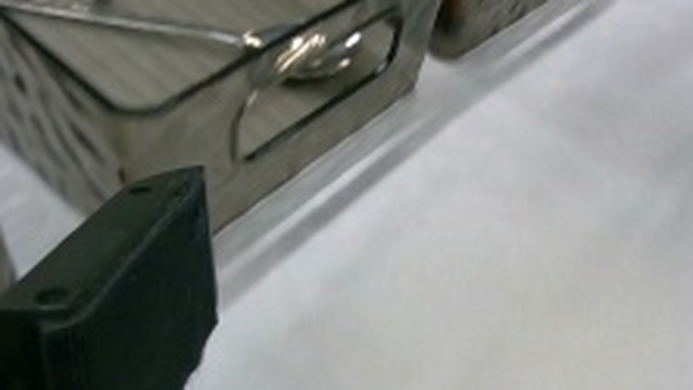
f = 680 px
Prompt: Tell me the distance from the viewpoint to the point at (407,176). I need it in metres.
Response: In camera coordinates, the point at (407,176) has a depth of 0.277 metres.

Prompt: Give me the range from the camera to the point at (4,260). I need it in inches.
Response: Seen from the camera, the point at (4,260) lies at a depth of 7.1 inches.

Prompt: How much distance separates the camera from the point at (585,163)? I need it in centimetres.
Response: The estimated depth of the point at (585,163) from the camera is 29.7 centimetres.

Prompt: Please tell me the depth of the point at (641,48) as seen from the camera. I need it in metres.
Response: In camera coordinates, the point at (641,48) has a depth of 0.362 metres.

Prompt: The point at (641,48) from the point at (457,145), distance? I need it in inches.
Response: As the crow flies, the point at (641,48) to the point at (457,145) is 5.9 inches.

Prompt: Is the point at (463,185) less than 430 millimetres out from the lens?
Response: yes

